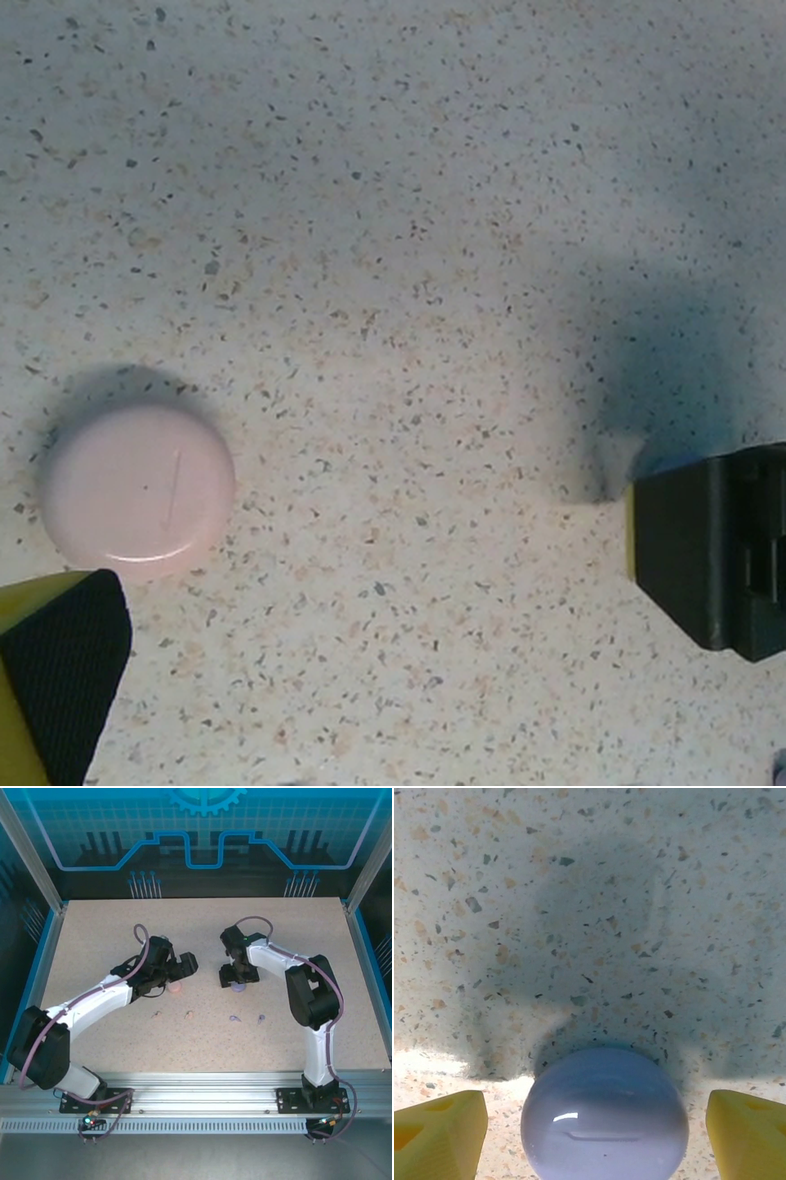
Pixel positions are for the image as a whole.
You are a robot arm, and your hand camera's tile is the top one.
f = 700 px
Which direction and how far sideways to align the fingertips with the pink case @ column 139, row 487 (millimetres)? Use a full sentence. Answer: Lining my fingers up with the pink case @ column 139, row 487 takes a sideways move of 84 mm to the left.
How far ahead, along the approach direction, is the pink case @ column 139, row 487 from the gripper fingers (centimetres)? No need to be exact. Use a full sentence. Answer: Along the tool axis, the pink case @ column 139, row 487 sits beyond the tool tip by 8 cm.
